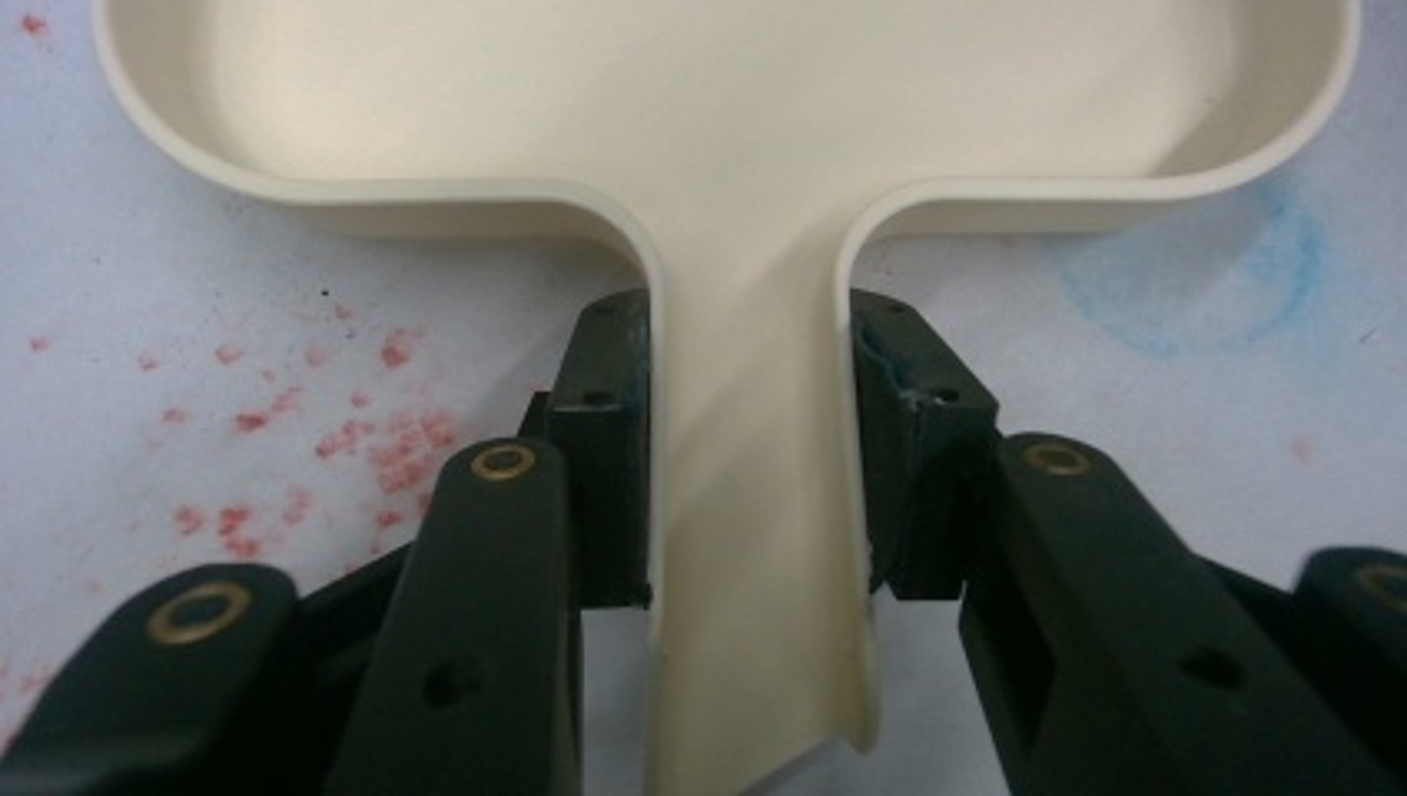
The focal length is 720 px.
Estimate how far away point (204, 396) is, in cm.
11.3
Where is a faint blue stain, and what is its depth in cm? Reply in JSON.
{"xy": [1192, 283], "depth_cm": 11.7}
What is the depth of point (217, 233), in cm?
11.6
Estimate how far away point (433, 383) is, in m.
0.114
